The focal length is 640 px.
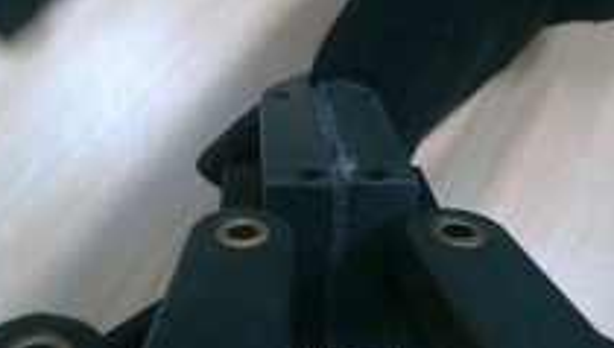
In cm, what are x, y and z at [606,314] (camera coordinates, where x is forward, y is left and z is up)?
(19.9, -8.7, -4.1)

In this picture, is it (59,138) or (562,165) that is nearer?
(59,138)

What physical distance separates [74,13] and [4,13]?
2.2 centimetres

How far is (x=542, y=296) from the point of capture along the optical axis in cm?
6.6

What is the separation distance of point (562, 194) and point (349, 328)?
15.4 centimetres

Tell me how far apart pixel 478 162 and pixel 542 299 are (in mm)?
154

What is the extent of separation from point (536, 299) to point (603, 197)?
17.4 centimetres

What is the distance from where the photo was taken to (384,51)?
0.141 metres

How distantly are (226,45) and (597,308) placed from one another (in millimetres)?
140

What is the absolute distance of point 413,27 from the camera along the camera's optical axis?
146 mm

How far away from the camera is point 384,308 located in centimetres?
8.6

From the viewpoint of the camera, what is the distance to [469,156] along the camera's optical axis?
21.5 cm

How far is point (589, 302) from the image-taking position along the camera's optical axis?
0.199 meters

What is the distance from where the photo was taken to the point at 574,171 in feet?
0.740

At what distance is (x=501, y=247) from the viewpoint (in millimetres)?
74

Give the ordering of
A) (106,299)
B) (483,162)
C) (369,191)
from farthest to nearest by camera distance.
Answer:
(483,162) → (106,299) → (369,191)

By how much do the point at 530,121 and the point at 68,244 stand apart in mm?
161

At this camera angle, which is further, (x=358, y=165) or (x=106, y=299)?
(x=106, y=299)

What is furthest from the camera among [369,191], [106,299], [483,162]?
[483,162]

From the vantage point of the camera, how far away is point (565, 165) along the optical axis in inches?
8.87

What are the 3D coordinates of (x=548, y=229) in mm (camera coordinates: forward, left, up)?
(209, -75, -17)

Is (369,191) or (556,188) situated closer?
(369,191)

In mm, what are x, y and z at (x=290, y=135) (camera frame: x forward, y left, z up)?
(95, 3, 6)
